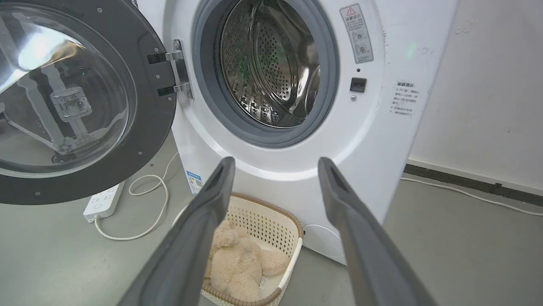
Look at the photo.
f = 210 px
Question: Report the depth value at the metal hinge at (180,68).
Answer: 50.7 cm

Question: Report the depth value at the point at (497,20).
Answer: 54.3 cm

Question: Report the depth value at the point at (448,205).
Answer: 72.8 cm

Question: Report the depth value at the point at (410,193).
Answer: 79.0 cm

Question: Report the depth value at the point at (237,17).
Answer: 48.9 cm

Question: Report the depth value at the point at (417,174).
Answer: 86.6 cm

